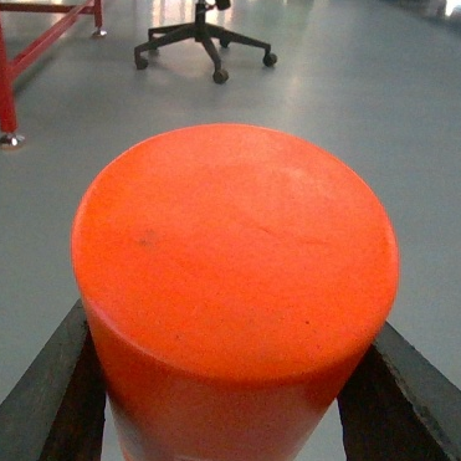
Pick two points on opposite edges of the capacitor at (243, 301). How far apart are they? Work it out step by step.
Actual size ≈ 4.3 cm
Endpoints: (93, 341), (398, 261)
Size in pixels = √((398 − 93)² + (341 − 261)²) = 315 px
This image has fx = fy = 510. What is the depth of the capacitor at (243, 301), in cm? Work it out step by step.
Depth = focal length × actual size ÷ size in pixels = 510 × 4.3 ÷ 315 = 7.0 cm
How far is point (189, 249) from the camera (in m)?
0.068
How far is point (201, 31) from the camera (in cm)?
222.8
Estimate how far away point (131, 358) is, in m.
0.064
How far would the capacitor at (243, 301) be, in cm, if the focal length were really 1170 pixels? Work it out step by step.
Depth = focal length × actual size ÷ size in pixels = 1170 × 4.3 ÷ 315 = 16.0 cm
